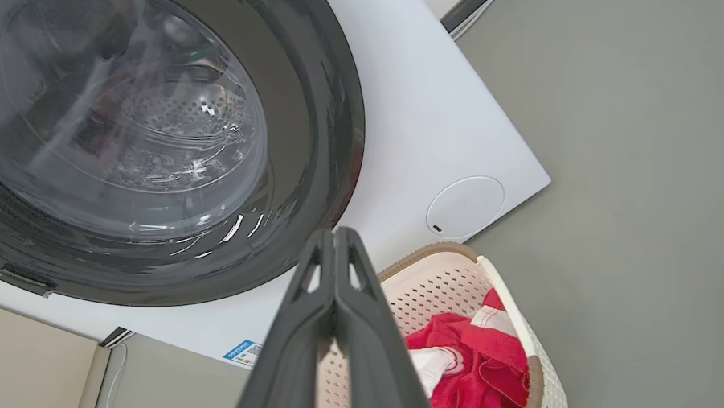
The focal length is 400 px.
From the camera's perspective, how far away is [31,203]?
42.1cm

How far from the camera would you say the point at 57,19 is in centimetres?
32.8

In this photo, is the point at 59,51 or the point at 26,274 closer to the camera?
the point at 59,51

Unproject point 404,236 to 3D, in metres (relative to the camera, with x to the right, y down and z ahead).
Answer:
(0.060, 0.046, 0.579)

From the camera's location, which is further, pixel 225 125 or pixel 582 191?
pixel 582 191

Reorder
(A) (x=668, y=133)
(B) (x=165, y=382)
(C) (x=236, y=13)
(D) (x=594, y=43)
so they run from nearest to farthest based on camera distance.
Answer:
(C) (x=236, y=13) → (A) (x=668, y=133) → (D) (x=594, y=43) → (B) (x=165, y=382)

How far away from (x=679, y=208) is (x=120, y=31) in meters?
0.636

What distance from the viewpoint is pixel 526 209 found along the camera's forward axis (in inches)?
23.62

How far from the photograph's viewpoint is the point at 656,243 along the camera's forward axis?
0.475 m

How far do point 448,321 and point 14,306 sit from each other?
1.405 m

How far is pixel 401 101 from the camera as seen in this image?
0.429 m

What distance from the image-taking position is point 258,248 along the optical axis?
0.493 meters

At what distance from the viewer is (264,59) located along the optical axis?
13.47 inches

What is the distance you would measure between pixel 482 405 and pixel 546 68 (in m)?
0.549

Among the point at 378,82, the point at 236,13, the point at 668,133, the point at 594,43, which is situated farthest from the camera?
the point at 594,43

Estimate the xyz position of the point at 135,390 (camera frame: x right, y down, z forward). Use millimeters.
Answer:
(-676, 560, 1162)

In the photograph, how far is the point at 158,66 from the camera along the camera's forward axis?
392mm

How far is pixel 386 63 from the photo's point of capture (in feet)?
1.297

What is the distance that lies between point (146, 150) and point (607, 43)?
697mm

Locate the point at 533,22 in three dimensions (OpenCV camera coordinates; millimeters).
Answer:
(328, -346, 756)

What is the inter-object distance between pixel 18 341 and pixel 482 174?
4.941 feet

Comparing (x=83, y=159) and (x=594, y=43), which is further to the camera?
(x=594, y=43)

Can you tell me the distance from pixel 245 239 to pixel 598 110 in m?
0.533
